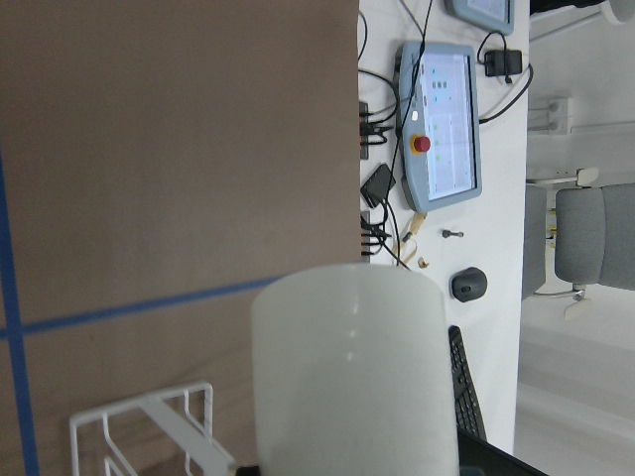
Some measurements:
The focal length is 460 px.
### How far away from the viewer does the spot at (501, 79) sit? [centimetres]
101.3cm

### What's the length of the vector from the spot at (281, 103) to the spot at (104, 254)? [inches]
9.7in

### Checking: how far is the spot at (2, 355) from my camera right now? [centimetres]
36.2cm

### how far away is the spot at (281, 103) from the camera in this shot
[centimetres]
51.5cm

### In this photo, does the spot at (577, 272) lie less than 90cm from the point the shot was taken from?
no

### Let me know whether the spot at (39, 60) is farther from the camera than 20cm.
yes

